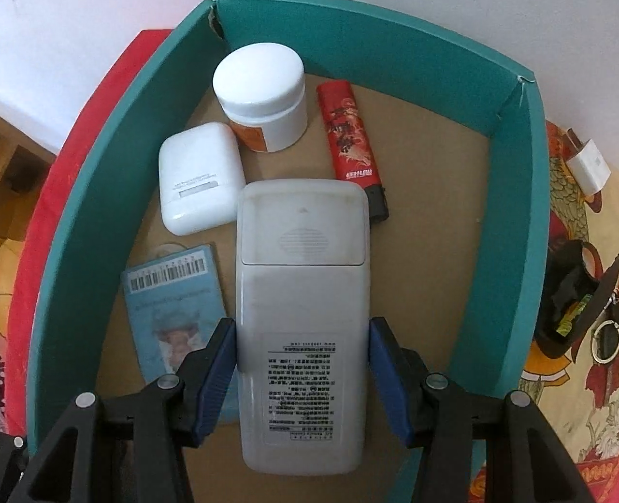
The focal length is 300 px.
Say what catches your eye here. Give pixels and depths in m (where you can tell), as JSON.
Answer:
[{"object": "white remote", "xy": [302, 309], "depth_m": 0.107}, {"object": "white charger", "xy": [587, 167]}, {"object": "red lighter", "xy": [349, 143], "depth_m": 0.135}]

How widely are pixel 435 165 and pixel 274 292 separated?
0.106 metres

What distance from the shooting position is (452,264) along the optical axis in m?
0.133

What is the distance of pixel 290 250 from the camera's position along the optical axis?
110 millimetres

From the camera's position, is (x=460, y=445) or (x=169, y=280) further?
(x=169, y=280)

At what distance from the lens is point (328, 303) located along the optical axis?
10.8 cm

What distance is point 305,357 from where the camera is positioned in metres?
0.104

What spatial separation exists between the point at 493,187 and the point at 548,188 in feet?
0.153

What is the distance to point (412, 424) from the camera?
2.56 inches

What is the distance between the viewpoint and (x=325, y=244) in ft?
0.364

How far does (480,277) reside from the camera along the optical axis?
0.122 m

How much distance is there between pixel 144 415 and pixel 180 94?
0.146 meters

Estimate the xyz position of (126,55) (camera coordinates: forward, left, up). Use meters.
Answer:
(0.175, 0.154, 0.167)

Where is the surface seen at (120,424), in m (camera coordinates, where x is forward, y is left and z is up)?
(0.059, 0.052, -0.048)

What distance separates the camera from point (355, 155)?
13.4 cm

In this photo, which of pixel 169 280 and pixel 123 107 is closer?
pixel 123 107

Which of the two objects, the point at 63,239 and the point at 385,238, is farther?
the point at 385,238

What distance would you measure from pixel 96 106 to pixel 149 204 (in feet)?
0.396
